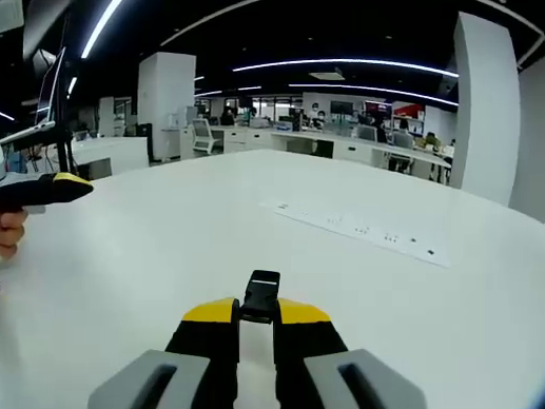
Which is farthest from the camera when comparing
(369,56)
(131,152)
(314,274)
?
(369,56)

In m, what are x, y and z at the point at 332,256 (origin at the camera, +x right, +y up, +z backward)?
(0.067, -0.057, -0.236)

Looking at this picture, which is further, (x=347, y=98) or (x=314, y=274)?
(x=347, y=98)

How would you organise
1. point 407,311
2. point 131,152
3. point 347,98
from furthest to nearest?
point 347,98, point 131,152, point 407,311

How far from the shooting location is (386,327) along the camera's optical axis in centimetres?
13.8

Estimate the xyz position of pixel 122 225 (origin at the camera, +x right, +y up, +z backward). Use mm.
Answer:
(-211, -30, -263)

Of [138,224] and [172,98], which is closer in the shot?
[138,224]

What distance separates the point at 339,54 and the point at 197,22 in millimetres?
2890

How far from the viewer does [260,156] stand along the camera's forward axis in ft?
2.976

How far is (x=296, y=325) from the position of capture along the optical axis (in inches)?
3.28

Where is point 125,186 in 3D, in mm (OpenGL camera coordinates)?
(-343, 44, -441)

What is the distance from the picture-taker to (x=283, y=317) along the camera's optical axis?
0.297 feet

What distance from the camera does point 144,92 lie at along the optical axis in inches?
158.91

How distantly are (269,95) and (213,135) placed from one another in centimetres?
235.4

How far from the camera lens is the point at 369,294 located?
0.577ft

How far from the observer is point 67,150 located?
0.939 m

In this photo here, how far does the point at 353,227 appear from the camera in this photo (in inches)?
12.24

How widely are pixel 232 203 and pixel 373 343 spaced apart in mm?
300

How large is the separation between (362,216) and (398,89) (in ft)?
18.703

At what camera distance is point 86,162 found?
54.93 inches

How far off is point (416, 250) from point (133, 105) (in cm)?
622.3

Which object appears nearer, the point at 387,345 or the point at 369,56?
the point at 387,345

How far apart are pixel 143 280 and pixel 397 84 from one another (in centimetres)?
600.4
